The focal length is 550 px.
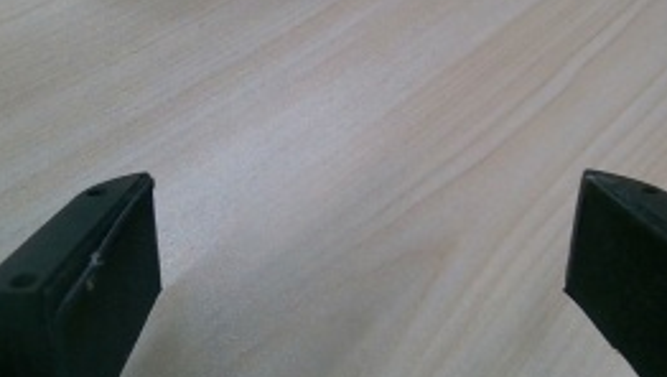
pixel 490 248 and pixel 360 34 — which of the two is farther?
pixel 360 34

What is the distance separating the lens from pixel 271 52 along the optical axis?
0.514 ft

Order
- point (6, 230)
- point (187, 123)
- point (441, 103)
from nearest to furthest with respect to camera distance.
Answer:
point (6, 230), point (187, 123), point (441, 103)

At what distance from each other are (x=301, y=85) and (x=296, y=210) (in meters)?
0.038

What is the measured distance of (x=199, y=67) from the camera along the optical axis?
14.9 cm

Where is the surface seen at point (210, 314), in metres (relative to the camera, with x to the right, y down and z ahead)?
(-0.028, 0.028, 0.124)

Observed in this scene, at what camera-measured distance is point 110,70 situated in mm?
143

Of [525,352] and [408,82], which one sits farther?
[408,82]

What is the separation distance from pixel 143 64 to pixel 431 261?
92 mm

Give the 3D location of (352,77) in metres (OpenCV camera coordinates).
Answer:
(0.005, -0.032, 0.159)

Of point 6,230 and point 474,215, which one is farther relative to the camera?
point 474,215

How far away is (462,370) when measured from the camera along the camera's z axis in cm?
13.2

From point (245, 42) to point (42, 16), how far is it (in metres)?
0.055

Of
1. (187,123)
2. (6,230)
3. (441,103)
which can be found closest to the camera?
(6,230)

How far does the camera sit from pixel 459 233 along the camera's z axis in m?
0.146

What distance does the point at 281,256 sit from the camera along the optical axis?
133 mm

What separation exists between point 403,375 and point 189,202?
2.54 inches

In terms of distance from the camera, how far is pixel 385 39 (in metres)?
0.168

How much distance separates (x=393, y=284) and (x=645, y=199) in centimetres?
6.4

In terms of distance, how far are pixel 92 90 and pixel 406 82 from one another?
0.087m

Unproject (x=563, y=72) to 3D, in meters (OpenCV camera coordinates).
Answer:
(0.074, -0.037, 0.178)

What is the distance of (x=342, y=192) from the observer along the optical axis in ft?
0.472

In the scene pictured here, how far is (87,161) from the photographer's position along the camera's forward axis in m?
0.132
